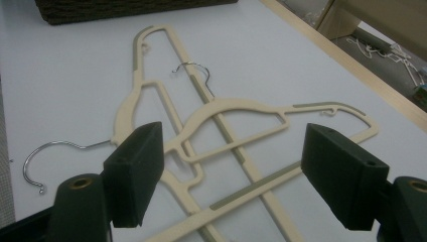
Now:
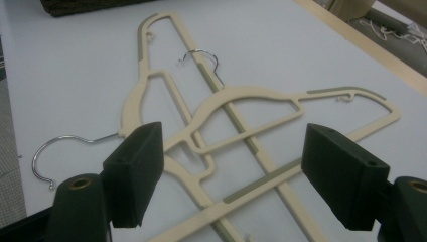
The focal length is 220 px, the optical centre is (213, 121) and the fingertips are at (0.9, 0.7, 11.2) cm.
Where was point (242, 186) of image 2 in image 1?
[229, 194]
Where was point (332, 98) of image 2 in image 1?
[316, 112]
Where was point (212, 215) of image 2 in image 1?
[199, 221]
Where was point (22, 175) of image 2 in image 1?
[12, 179]
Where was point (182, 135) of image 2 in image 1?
[173, 144]
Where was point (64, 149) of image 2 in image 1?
[57, 155]
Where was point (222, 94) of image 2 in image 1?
[212, 105]
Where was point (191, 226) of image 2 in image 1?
[179, 231]
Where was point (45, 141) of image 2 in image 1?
[37, 146]
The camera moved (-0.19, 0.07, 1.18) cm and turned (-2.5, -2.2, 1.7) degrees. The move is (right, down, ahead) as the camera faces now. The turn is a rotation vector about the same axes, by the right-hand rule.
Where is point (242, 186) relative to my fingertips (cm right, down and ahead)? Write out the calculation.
Match in image 1: (229, 194)
Lens distortion: small
Without the rotation = (229, 194) rotated by (2.5, 2.2, -1.7) degrees = (239, 183)
Disparity in x = 239 - 242 = -3 px, too small to triangulate
Depth by eye ~ 21.1 cm
Right of the camera = (x - centre x) * depth / focal length = (242 - 213) * 21.1 / 220 = 2.8 cm
Down from the camera = (y - centre y) * depth / focal length = (186 - 121) * 21.1 / 220 = 6.2 cm
Offset = (right, down, depth) - fingertips = (2.8, 6.2, 21.1) - (0.9, 0.7, 11.2) = (1.9, 5.5, 9.9) cm
Is that point where the fingertips would close? no
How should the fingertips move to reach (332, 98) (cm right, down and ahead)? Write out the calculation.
Match in image 1: (316, 112)
Lens distortion: small
Without the rotation = (316, 112) rotated by (2.5, 2.2, -1.7) degrees = (326, 99)
Disparity in x = 326 - 332 = -6 px, too small to triangulate
Depth by eye ~ 30.1 cm
Right of the camera ~ 16.5 cm
Down from the camera ~ -3.1 cm
Offset = (right, down, depth) - fingertips = (16.5, -3.1, 30.1) - (0.9, 0.7, 11.2) = (15.6, -3.8, 18.9) cm
Is that point where the fingertips would close? no
